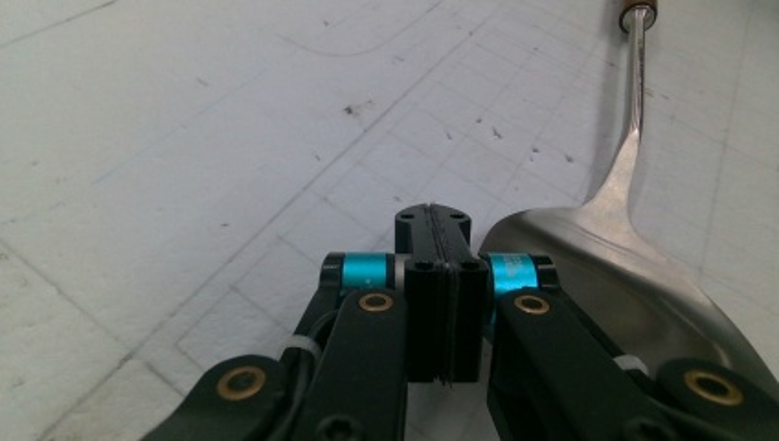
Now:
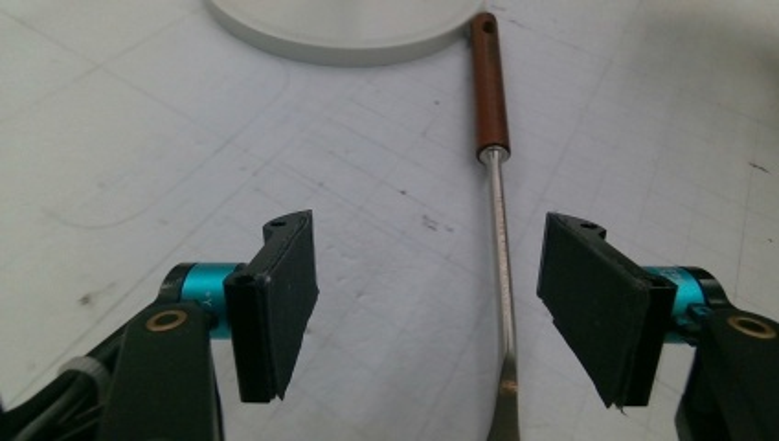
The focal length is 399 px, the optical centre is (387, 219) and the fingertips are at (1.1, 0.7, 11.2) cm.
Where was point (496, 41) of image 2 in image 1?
out of view
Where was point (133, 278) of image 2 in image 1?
[387, 98]
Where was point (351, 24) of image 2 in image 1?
out of view
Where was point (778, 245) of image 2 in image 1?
out of view
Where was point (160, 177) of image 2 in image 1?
[382, 24]
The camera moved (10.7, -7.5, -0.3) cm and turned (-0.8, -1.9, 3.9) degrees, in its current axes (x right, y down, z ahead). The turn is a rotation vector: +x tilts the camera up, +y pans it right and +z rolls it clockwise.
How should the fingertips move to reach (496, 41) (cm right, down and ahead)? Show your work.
In image 1: out of view, so can't triangulate
Depth by eye ≈ 24.8 cm
Right of the camera = (x − centre x) × depth / focal length = (496 − 387) × 24.8 / 399 = 6.8 cm
Down from the camera = (y − centre y) × depth / focal length = (41 − 219) × 24.8 / 399 = -11.1 cm
From the fingertips = (right, down, depth) − fingertips = (6.8, -11.1, 24.8) − (1.1, 0.7, 11.2) = (5.7, -11.8, 13.6) cm
Would closing now pinch that exact spot? no
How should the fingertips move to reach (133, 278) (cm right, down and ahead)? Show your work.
In image 1: (387, 98)
Lens distortion: small
Without the rotation = (387, 98) rotated by (0.8, 1.9, -3.9) degrees = (392, 92)
Shift in x = 392 − 133 = 259 px
Pixels from centre = 392 − 387 = 5 px
Depth = (focal length × move right − pixels from centre × move ahead) / shift = (399 × 10.7 − 5 × (-0.3)) / 259 = (4269.3 − (-1.5)) / 259 = 4270.8 / 259 = 16.5 cm
Right of the camera = (x − centre x) × depth / focal length = (133 − 387) × 16.5 / 399 = -10.5 cm
Down from the camera = (y − centre y) × depth / focal length = (278 − 219) × 16.5 / 399 = 2.4 cm
From the fingertips = (right, down, depth) − fingertips = (-10.5, 2.4, 16.5) − (1.1, 0.7, 11.2) = (-11.6, 1.7, 5.3) cm
Would closing now pinch that exact spot? no
